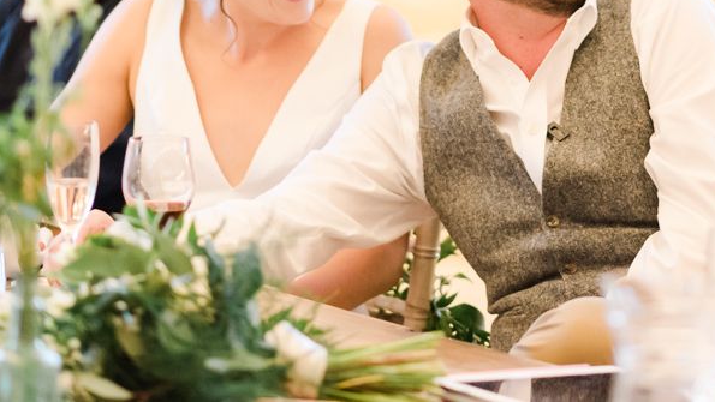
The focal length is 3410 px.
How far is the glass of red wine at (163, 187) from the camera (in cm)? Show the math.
Endpoints: (162, 134), (162, 228)
True span: about 8.8 cm
Apparent span = 228 - 134 = 94 px
Distance = focal length * true span / apparent span = 3410 * 8.8 / 94 = 319.2 cm
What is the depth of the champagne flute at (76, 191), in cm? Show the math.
Endpoints: (86, 127), (72, 244)
True span: about 11.2 cm
Apparent span = sqrt((86 - 72)^2 + (244 - 127)^2) = 118 px
Distance = focal length * true span / apparent span = 3410 * 11.2 / 118 = 323.7 cm
